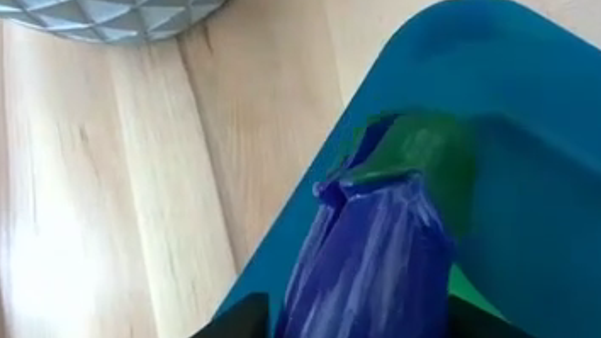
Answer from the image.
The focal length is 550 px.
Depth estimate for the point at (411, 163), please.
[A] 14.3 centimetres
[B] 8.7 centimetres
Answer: B
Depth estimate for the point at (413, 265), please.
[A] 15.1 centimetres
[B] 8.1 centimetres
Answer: B
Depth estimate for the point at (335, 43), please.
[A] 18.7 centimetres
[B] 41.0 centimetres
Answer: A
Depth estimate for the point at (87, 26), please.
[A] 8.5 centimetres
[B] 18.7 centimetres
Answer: B
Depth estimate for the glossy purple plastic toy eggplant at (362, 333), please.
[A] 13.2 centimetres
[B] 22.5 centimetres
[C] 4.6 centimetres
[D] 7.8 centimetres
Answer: D
